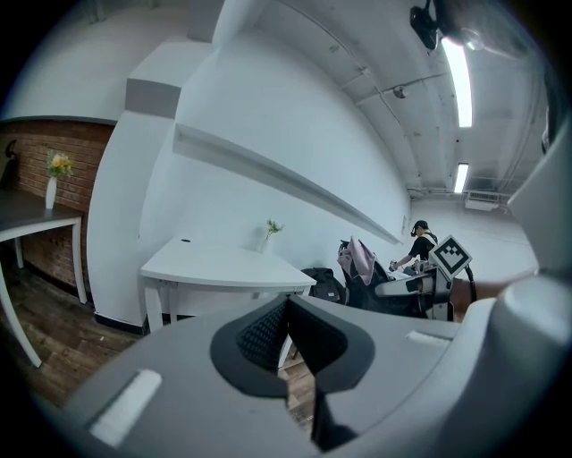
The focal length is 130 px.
* **farther one between the surface at (399, 236) and the surface at (203, 224):** surface at (399, 236)
* **farther one between the surface at (182, 194) and the surface at (250, 221):** surface at (250, 221)
* **farther one between the surface at (398, 190) and the surface at (189, 165):** surface at (398, 190)
* **the surface at (180, 261) depth (cm):** 48.3
* **3D dist the surface at (189, 165) to the surface at (250, 221) (cm):** 61.9
